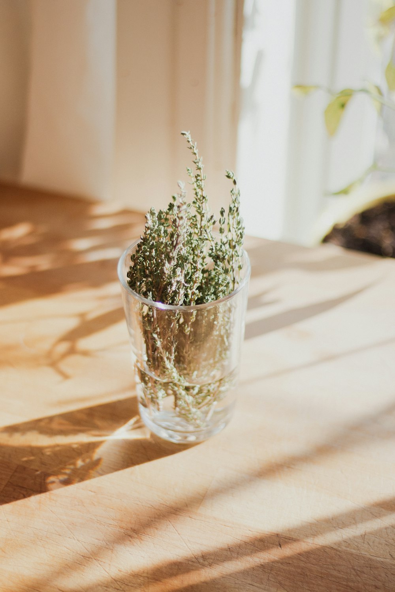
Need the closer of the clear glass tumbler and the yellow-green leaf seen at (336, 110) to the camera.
The clear glass tumbler is the nearer one.
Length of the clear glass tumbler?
Best guess, 0.129 m.
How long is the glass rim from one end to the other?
Probably 0.070 m.
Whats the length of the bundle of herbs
I make the bundle of herbs about 0.177 m.
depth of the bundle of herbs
Maybe 0.528 m.
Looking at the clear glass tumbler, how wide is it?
That'd be about 0.065 m.
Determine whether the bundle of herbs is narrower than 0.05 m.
no
